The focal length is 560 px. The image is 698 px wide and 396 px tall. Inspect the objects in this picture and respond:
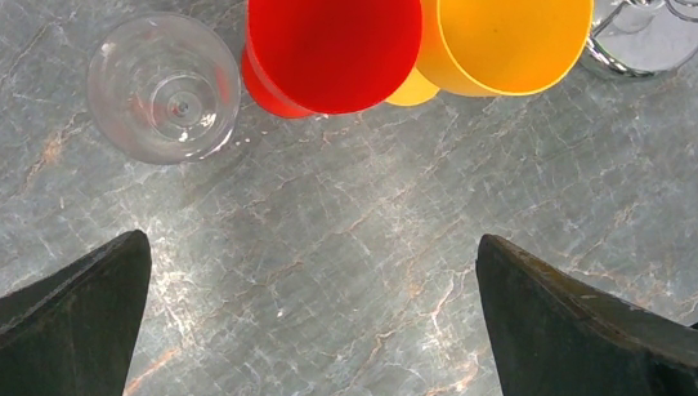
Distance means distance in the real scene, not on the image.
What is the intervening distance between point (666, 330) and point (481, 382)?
1.322ft

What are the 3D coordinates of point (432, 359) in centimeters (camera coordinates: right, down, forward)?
(6.6, 12.8, 45.2)

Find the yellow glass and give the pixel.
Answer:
[513, 1]

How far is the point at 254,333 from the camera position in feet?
1.367

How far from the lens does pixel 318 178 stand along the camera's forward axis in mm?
416

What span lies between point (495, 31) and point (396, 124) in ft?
0.369

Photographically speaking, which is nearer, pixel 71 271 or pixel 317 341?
pixel 71 271

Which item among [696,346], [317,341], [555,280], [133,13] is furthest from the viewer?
[317,341]

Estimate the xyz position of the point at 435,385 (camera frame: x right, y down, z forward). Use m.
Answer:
(0.069, 0.149, 0.455)

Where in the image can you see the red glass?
(332, 13)

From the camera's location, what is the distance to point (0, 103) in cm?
36.0

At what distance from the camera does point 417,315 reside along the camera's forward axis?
1.461 ft

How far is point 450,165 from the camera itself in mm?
439

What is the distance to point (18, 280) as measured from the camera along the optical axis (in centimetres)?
37.5

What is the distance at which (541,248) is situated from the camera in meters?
0.464

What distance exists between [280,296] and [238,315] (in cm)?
3.3

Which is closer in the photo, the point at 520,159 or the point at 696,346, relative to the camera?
the point at 696,346

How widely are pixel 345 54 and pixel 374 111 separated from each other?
6.47 inches

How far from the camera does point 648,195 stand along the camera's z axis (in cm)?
48.3
